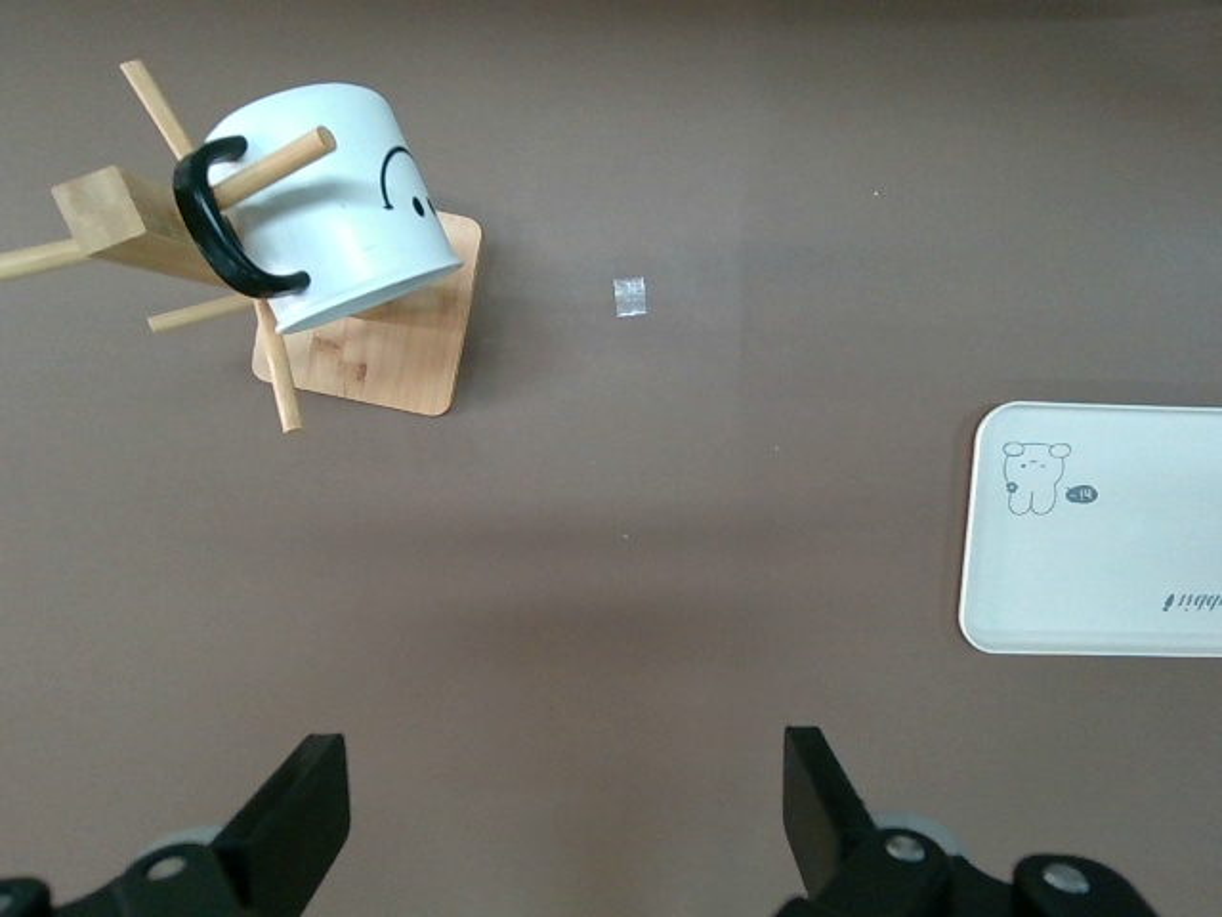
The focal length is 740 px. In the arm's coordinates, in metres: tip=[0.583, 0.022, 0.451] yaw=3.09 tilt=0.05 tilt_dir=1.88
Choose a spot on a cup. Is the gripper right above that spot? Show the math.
Cup: pixel (327, 201)
Where the gripper would land: (594, 465)
Error right in the image ≈ -0.106 m
Error up in the image ≈ 0.156 m
Image right, in the arm's axes = (cos(yaw), sin(yaw)) = (cos(3.09), sin(3.09)) = (-0.999, 0.052)
Image up, in the arm's axes = (-sin(yaw), cos(yaw)) = (-0.052, -0.999)
Move = error right × image right + error up × image up = -0.106 × (-0.999, 0.052) + 0.156 × (-0.052, -0.999) = (0.098, -0.161) m
Goal = tip + move = (0.583, 0.022) + (0.098, -0.161) = (0.681, -0.139) m
Length of the move = √(0.098² + (-0.161)²) = 0.188 m
Lined up (within 0.02 m)? 0.188 ≥ 0.02, so no
